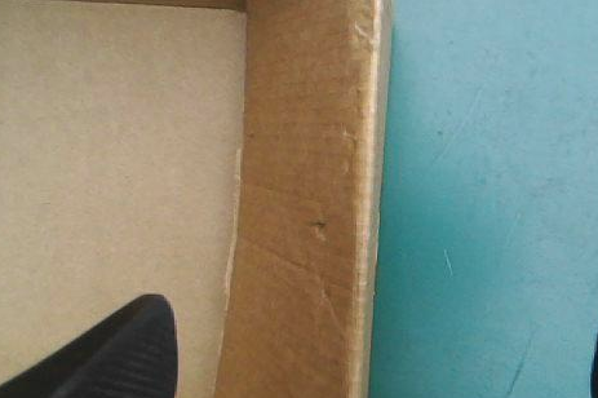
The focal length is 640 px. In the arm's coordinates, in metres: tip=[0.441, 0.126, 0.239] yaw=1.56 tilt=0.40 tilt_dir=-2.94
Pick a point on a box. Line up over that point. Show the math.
Box: at (178, 53)
Where the gripper would land: (411, 262)
Offset right in the picture ≈ -0.105 m
Offset up in the picture ≈ 0.089 m
Picture right, in the arm's axes = (cos(yaw), sin(yaw)) = (cos(1.56), sin(1.56)) = (0.011, 1.000)
Picture up, in the arm's axes = (-sin(yaw), cos(yaw)) = (-1.000, 0.011)
Move = offset right × picture right + offset up × picture up = -0.105 × (0.011, 1.000) + 0.089 × (-1.000, 0.011) = (-0.090, -0.104) m
Goal = tip + move = (0.441, 0.126) + (-0.090, -0.104) = (0.351, 0.022) m
Distance to move = √((-0.090)² + (-0.104)²) = 0.138 m
Already lined up (within 0.02 m)? 0.138 ≥ 0.02, so no
